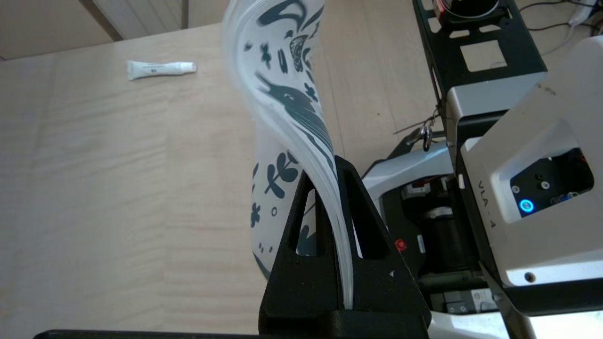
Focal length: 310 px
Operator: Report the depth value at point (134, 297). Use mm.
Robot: 230 mm.
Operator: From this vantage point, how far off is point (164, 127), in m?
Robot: The depth is 0.28 m.
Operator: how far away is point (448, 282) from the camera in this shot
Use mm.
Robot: About 683 mm from the camera.
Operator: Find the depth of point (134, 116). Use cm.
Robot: Around 29 cm.
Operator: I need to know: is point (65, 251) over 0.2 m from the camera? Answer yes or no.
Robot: yes
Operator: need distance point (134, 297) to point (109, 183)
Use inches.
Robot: 4 in or so.
